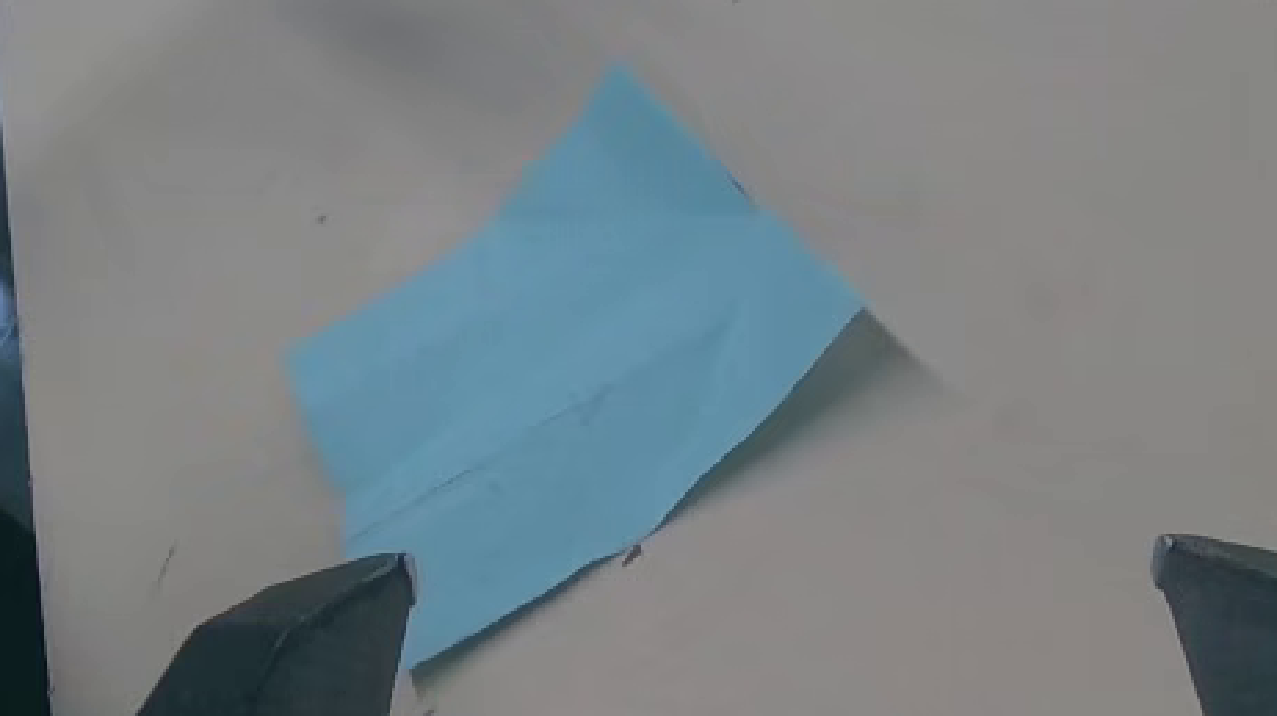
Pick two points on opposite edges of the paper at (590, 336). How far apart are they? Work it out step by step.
True span: about 14.3 cm
Edges: (346, 548), (748, 201)
Apparent span = sqrt((748 - 346)^2 + (548 - 201)^2) = 531 px
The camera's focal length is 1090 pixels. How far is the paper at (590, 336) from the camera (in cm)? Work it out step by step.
Depth = focal length * true span / apparent span = 1090 * 14.3 / 531 = 29.4 cm
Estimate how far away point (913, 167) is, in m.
0.288
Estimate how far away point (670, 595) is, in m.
0.242
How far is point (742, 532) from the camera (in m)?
0.245
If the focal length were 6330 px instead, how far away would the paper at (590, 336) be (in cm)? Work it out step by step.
Depth = focal length * true span / apparent span = 6330 * 14.3 / 531 = 170.5 cm
